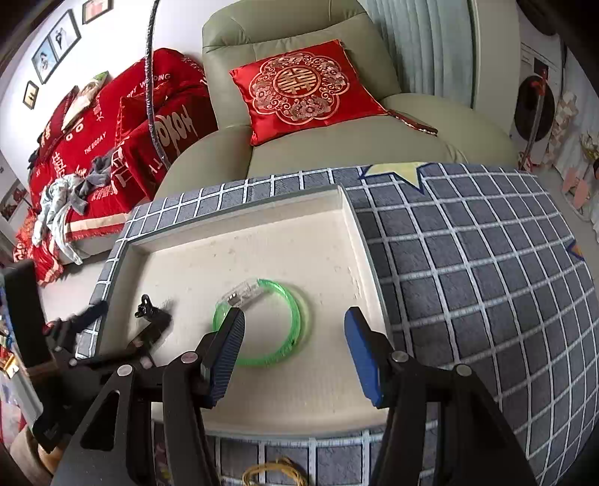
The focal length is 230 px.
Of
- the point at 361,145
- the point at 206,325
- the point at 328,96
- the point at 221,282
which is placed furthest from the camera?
the point at 328,96

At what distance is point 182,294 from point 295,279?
124 millimetres

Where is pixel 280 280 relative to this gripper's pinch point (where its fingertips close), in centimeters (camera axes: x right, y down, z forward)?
(-1.3, -1.3, 8.0)

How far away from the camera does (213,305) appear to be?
0.687 feet

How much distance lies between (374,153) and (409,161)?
0.264ft

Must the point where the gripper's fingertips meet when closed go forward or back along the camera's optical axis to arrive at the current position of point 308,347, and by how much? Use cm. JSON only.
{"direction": "forward", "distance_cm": 4.1}

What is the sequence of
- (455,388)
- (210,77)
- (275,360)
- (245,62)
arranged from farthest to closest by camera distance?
(210,77) → (245,62) → (275,360) → (455,388)

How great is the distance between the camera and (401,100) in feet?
1.93

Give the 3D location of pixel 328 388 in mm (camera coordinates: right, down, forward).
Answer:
(26, 99, 149)

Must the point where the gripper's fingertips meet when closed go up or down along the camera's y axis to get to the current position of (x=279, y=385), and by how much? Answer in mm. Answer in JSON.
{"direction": "down", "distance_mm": 64}

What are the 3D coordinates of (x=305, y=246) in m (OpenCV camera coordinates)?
(0.012, -0.008, 0.227)

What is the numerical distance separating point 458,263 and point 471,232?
48 millimetres

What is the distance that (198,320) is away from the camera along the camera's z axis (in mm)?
204

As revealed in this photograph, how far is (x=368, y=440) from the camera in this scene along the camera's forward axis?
0.12 m

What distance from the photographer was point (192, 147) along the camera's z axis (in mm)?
597

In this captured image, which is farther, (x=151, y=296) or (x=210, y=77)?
(x=210, y=77)

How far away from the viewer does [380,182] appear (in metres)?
0.26

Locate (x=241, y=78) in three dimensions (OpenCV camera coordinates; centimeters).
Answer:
(-17.8, -60.9, 60.7)

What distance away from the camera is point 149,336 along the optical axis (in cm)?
14.8

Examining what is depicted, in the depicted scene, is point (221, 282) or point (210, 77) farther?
point (210, 77)

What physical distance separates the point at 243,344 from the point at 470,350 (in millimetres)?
191

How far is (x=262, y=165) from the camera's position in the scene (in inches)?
21.28

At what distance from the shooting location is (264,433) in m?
0.11

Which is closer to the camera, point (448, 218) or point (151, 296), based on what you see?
point (448, 218)

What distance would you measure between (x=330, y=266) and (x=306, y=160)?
363mm

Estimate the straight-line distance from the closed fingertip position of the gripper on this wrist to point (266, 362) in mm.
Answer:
65

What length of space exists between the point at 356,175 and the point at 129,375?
0.971 feet
